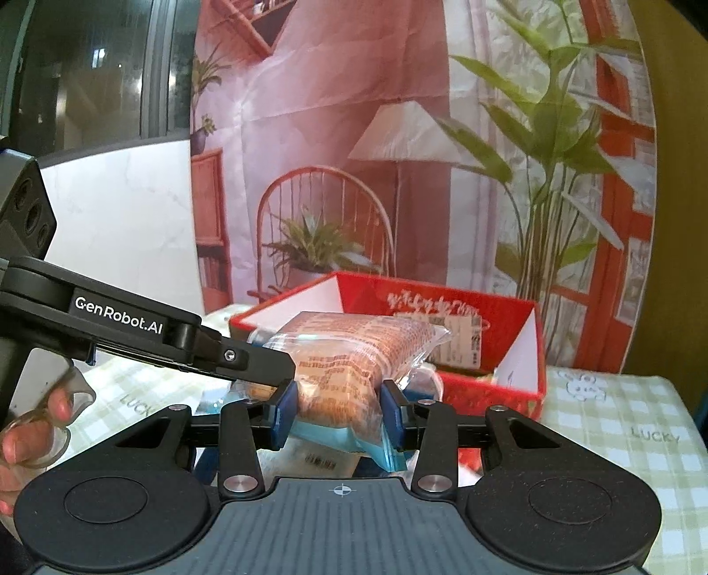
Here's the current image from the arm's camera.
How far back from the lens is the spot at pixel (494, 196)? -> Roughly 518mm.
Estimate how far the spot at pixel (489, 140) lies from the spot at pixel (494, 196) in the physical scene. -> Estimated: 103mm.
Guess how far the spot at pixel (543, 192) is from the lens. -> About 462mm from the camera.
